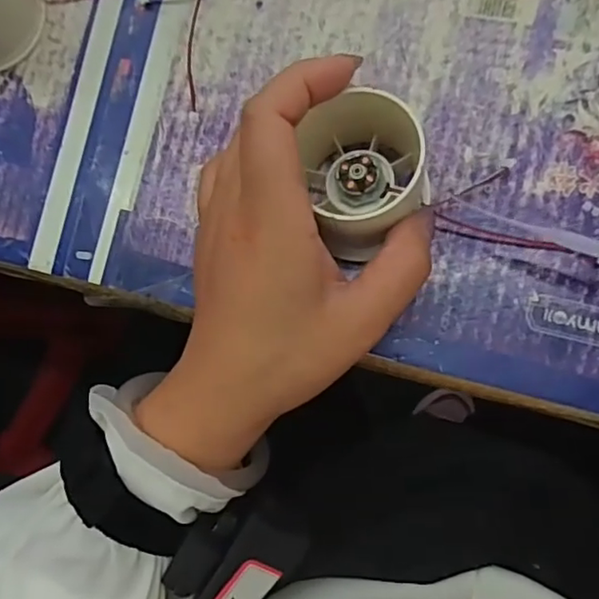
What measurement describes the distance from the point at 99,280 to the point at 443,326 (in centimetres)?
16.0

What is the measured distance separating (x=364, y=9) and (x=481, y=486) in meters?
0.262

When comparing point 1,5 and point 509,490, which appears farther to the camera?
point 509,490

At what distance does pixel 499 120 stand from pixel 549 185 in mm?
36

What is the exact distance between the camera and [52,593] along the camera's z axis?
0.227 metres

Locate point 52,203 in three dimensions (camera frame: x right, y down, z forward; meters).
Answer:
(-0.121, -0.047, 0.282)

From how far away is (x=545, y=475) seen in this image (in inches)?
13.21

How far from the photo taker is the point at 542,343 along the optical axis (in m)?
0.256

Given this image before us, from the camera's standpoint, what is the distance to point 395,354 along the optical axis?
0.860 ft

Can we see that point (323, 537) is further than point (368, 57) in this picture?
Yes

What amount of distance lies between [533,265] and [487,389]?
0.057m

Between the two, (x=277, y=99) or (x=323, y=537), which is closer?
(x=277, y=99)

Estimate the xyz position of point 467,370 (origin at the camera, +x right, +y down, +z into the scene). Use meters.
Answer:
(0.072, 0.031, 0.259)

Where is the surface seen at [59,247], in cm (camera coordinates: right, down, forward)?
(-11.6, -2.5, 28.0)

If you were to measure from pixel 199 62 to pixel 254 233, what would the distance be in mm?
119

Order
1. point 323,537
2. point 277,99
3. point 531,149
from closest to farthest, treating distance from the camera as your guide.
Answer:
point 277,99 < point 531,149 < point 323,537

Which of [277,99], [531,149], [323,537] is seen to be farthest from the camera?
[323,537]

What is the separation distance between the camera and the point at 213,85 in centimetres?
28.0

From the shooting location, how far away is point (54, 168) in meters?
0.284

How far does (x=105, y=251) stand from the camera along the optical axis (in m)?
0.278

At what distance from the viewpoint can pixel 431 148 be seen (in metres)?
0.269

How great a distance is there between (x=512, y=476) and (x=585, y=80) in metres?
0.210

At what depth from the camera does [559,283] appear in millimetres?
257
